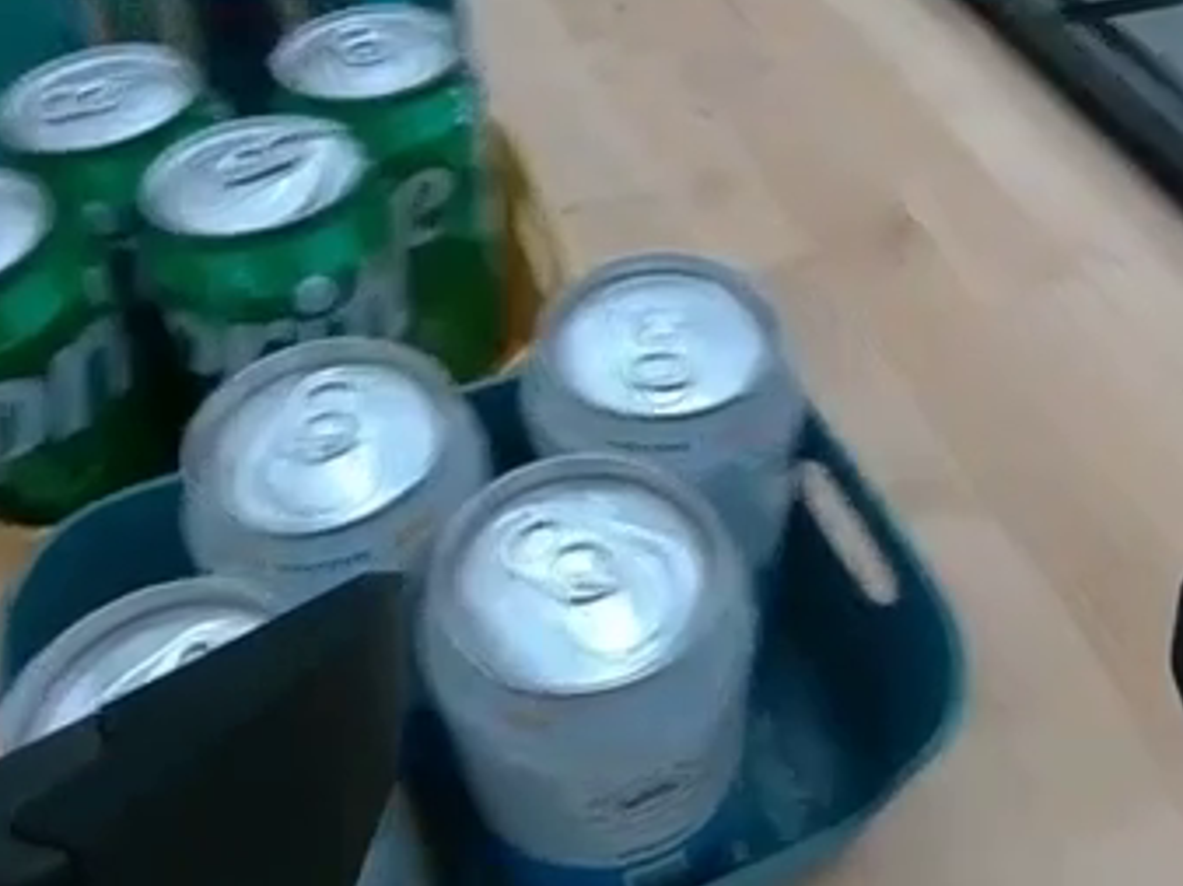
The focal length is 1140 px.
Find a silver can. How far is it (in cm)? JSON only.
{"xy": [656, 383], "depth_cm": 24.8}
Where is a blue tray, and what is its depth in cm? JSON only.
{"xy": [859, 688], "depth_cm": 30.5}
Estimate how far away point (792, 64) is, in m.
0.564
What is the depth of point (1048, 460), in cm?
39.4
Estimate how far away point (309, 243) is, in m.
0.284
